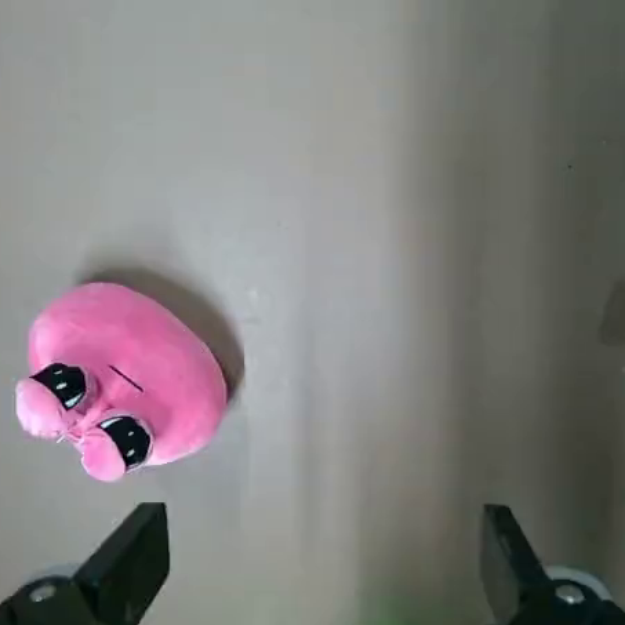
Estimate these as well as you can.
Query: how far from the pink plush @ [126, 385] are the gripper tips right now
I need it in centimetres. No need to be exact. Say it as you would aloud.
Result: thirty-five centimetres
